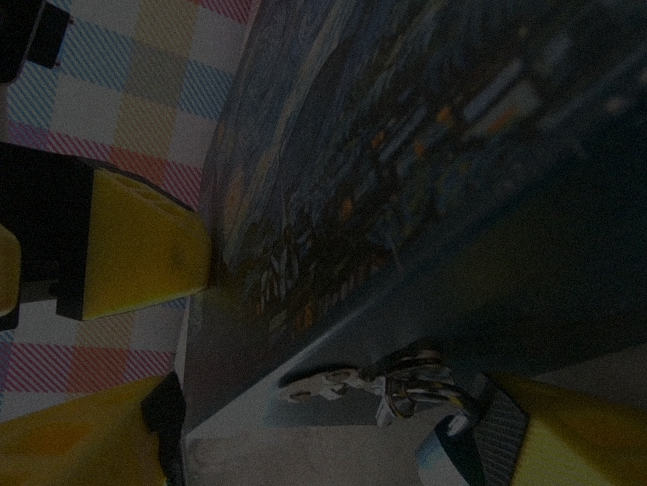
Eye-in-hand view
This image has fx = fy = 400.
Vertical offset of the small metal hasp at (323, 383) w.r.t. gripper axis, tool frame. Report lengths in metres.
up: 0.013
